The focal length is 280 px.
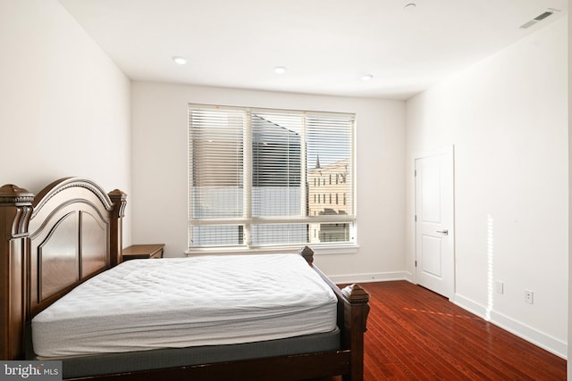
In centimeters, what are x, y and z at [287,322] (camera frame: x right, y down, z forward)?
(1, 83, 176)

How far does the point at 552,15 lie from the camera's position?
2340 mm

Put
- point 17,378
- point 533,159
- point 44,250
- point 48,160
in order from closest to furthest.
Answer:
1. point 17,378
2. point 44,250
3. point 48,160
4. point 533,159

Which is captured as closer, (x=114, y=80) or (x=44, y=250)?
(x=44, y=250)

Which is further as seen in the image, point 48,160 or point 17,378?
point 48,160

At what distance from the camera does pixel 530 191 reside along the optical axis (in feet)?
8.57

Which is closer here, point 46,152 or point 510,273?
point 46,152

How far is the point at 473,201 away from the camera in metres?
3.26

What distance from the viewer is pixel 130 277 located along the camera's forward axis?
2266mm

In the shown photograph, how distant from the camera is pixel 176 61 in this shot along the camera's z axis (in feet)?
10.4

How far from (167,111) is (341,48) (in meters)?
2.41

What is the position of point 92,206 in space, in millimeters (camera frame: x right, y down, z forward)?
(-1687, 140, 2443)

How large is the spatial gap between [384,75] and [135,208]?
369 cm

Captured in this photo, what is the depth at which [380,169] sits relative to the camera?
14.6ft

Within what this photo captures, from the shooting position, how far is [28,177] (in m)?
1.86

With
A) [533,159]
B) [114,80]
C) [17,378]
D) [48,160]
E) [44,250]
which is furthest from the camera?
[114,80]

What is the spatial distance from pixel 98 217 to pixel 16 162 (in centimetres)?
90

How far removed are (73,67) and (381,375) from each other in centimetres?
354

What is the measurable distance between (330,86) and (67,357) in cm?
382

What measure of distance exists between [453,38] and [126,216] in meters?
4.16

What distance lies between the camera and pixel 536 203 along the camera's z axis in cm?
256

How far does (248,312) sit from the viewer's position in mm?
1720

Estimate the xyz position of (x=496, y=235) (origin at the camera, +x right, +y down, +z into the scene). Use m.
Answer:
(2.23, 0.47, 2.97)
